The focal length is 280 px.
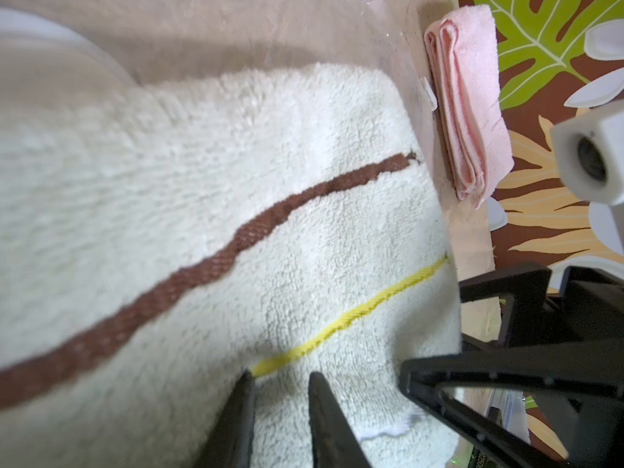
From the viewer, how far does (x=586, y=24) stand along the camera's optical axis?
16.19 inches

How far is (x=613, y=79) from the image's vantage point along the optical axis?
41.1 cm

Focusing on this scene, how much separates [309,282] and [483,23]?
388mm

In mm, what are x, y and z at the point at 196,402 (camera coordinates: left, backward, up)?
(32, -75, -44)

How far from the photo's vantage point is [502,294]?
16.3 centimetres

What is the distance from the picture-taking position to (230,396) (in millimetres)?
80

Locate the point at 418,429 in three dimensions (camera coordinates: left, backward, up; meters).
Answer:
(-0.049, -0.137, -0.086)

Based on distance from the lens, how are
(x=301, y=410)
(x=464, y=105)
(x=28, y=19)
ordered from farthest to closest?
(x=464, y=105) > (x=301, y=410) > (x=28, y=19)

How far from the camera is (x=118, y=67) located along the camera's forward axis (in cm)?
7.6

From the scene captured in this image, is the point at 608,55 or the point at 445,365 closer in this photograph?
the point at 445,365

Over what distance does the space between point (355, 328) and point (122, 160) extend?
0.10 m

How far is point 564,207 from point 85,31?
0.61 m

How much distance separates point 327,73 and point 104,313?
0.10 m

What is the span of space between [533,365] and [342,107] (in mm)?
109

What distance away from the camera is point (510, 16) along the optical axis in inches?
17.90

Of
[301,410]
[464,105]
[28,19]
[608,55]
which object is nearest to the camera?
[28,19]

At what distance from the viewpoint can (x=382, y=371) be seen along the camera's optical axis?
0.12 metres

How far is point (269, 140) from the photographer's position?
0.09m

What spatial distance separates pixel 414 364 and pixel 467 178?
25.5 cm

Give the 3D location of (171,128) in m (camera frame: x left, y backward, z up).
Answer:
(0.035, -0.066, 0.024)

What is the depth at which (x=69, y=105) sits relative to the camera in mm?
56

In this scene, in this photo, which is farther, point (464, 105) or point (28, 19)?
point (464, 105)
